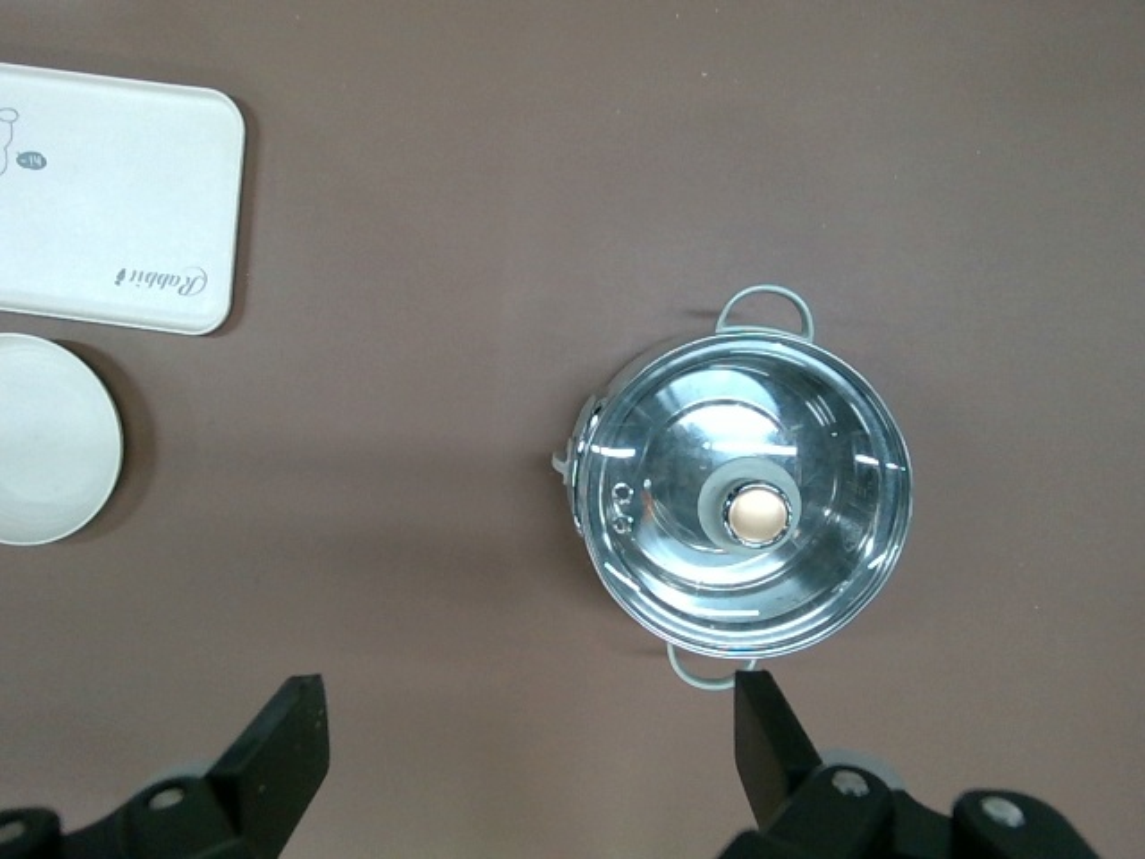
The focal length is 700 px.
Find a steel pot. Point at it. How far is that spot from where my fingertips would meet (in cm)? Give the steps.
Where the fingertips would meet: at (531, 684), depth ≈ 16.4 cm
Steel pot: at (752, 501), depth ≈ 44.7 cm
Ahead = object depth - fingertip depth = 44.7 - 16.4 = 28.3 cm
Right of the fingertips ≈ 12.4 cm
Down from the fingertips ≈ -1.5 cm
Distance = √(ahead² + right² + down²) = √(28.3² + 12.4² + (-1.5)²) = 30.9 cm
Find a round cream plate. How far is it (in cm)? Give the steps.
Position in the image: (56, 439)
Opposite edges: (62, 346), (62, 537)
Span in the image = 537 - 346 = 191 px
Real span ≈ 18.1 cm
Distance = focal length · real span / span in the image = 700 · 18.1 / 191 = 66.3 cm
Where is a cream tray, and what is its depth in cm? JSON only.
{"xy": [108, 197], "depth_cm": 63.5}
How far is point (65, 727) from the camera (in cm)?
68.7
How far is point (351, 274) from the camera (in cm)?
63.3
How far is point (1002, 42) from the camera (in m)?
0.588
